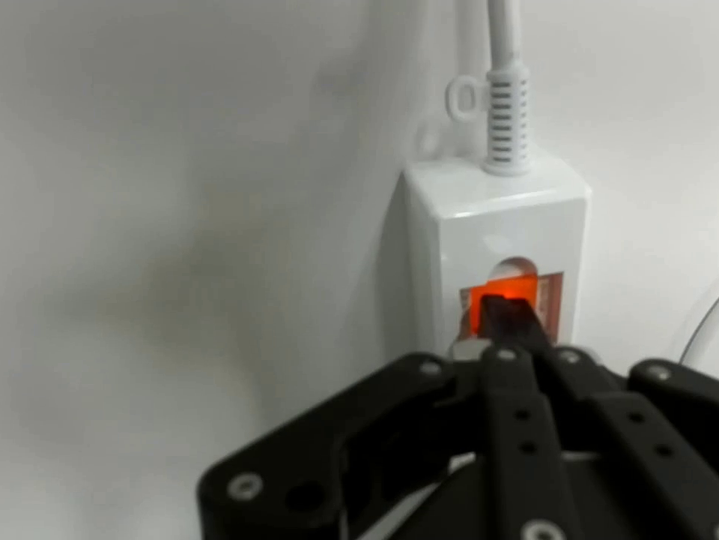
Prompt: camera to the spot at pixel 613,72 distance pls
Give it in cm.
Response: ~17.1 cm

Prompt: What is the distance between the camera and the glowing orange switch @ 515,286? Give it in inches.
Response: ~6.5 in

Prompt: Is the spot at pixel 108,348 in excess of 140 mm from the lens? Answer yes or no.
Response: yes

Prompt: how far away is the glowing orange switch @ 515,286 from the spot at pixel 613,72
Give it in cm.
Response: ~7.7 cm

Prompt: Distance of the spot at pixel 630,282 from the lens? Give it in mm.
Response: ~215 mm

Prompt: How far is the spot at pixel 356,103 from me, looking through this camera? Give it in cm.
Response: ~16.8 cm

